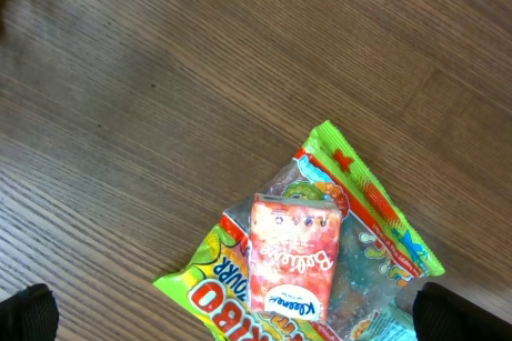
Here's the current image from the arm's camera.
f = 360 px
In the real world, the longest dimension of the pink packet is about 7 centimetres.
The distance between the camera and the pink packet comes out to 21 centimetres.
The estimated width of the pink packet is 5 centimetres.
